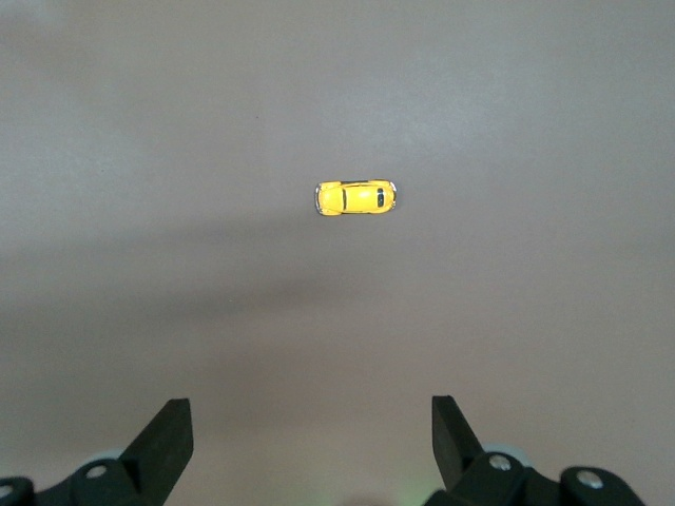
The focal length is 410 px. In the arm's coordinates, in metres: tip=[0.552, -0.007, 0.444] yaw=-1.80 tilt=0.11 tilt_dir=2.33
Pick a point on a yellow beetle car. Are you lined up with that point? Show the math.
Yellow beetle car: at (373, 195)
Going straight down, the gripper lands at: (347, 231)
Offset right in the picture ≈ 0.038 m
Offset up in the picture ≈ 0.055 m
Picture right, in the arm's axes = (cos(yaw), sin(yaw)) = (cos(-1.80), sin(-1.80)) = (-0.227, -0.974)
Picture up, in the arm's axes = (-sin(yaw), cos(yaw)) = (0.974, -0.227)
Move = offset right × picture right + offset up × picture up = 0.038 × (-0.227, -0.974) + 0.055 × (0.974, -0.227) = (0.045, -0.049) m
New position = tip + move = (0.552, -0.007) + (0.045, -0.049) = (0.597, -0.056) m
Length of the move = √(0.045² + (-0.049)²) = 0.067 m
Lined up (within 0.02 m)? 0.067 ≥ 0.02, so no
